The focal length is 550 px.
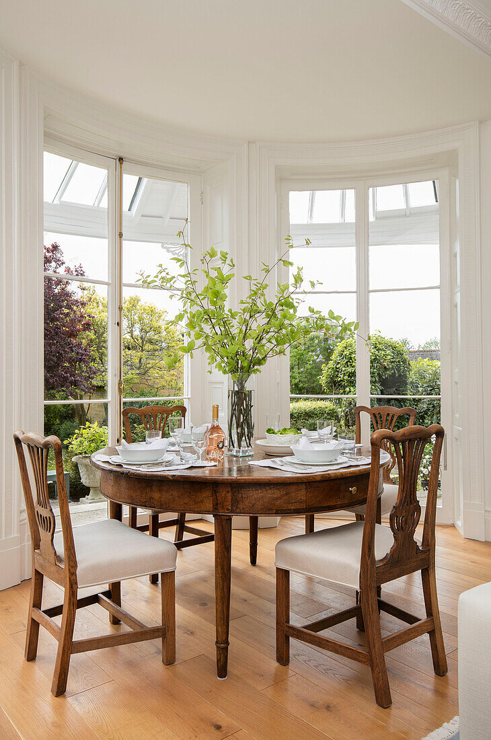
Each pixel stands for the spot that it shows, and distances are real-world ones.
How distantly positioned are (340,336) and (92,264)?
6.69 ft

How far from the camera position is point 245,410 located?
2.51 metres

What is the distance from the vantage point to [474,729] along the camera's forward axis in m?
1.37

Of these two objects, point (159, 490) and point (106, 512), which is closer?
point (159, 490)

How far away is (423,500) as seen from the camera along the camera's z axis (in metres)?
4.46

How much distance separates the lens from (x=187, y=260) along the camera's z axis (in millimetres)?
4410

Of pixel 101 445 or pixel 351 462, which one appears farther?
pixel 101 445

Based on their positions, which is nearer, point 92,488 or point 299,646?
point 299,646

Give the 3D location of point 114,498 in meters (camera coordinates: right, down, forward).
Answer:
(-0.53, 0.52, 2.21)

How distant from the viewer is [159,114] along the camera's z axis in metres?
3.78

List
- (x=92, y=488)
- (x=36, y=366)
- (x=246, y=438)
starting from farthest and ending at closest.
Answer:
(x=92, y=488), (x=36, y=366), (x=246, y=438)

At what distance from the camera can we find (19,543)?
10.1ft

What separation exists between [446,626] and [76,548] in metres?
1.69

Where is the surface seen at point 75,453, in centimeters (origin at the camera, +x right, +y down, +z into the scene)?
(-115, 57, 372)

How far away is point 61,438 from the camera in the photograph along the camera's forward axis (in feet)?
11.9

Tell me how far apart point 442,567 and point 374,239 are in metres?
2.54

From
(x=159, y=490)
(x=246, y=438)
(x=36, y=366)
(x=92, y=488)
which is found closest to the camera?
(x=159, y=490)

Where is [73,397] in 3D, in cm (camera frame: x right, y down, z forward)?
(-116, 19, 371)

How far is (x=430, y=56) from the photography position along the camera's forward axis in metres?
3.09

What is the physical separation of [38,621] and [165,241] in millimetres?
2931

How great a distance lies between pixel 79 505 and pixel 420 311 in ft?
9.71

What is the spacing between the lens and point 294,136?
4.14 metres

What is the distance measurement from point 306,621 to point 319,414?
6.93 feet
